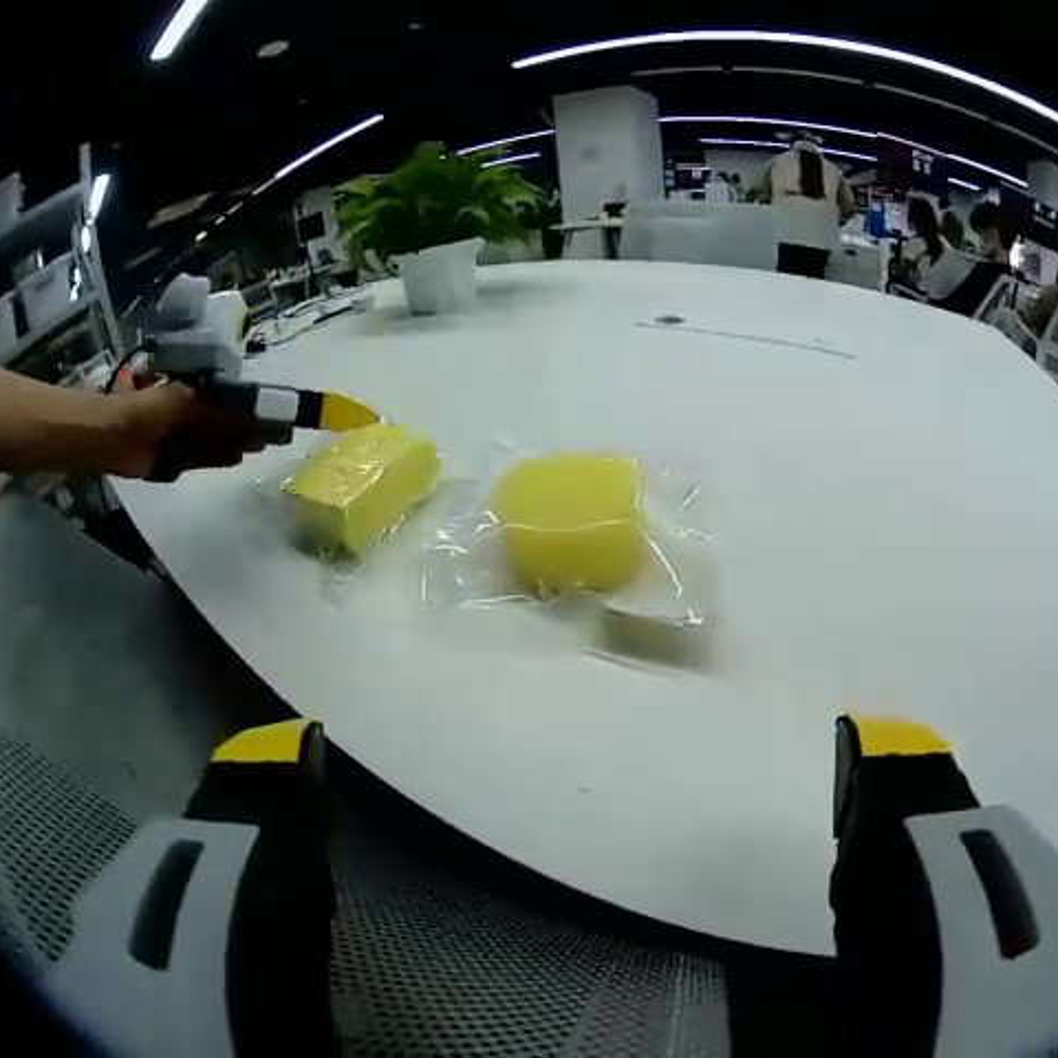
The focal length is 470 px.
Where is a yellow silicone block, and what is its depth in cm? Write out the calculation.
Location: (565, 508)
Endpoints: (504, 527), (640, 519)
Span in the image = √((640 − 504)² + (527 − 519)²) = 136 px
Physical span ≈ 6.3 cm
Distance from the camera = focal length × physical span / span in the image = 470 × 6.3 / 136 = 21.8 cm
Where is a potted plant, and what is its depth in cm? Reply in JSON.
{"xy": [428, 214], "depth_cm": 61.0}
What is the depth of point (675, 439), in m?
0.33
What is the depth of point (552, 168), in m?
4.31
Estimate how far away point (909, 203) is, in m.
1.61
